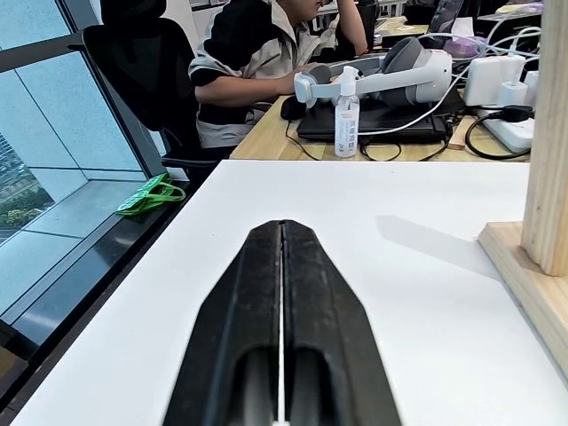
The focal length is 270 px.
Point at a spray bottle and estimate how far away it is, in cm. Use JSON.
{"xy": [346, 114], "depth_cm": 43.4}
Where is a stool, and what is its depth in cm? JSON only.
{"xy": [542, 178], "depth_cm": 19.3}
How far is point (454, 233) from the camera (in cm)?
30.1
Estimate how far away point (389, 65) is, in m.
0.49
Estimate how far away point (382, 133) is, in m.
0.48
